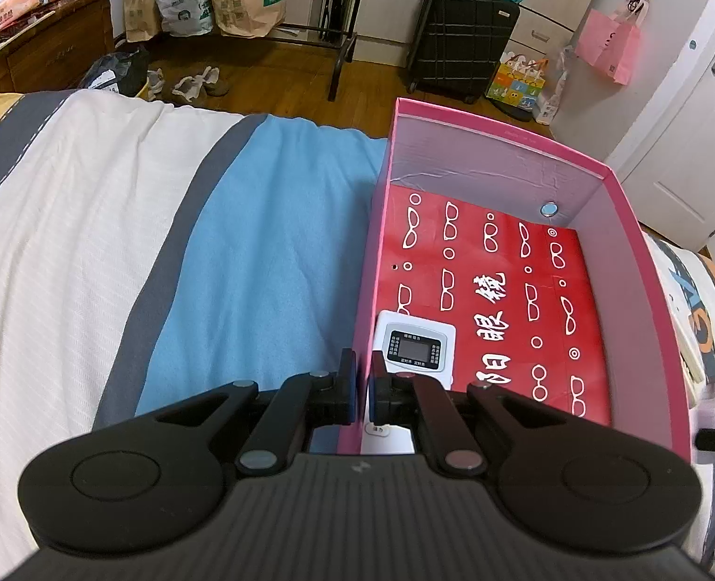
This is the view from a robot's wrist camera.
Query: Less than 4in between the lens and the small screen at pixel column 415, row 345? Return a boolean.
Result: False
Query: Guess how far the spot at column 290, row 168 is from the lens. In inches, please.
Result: 12.4in.
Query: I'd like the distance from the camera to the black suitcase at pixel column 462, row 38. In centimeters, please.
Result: 100.7cm.
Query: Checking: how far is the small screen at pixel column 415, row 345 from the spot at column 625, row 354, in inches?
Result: 6.9in.
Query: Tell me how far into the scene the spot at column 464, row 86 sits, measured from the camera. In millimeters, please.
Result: 1196mm.
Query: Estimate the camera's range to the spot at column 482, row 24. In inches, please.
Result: 37.1in.
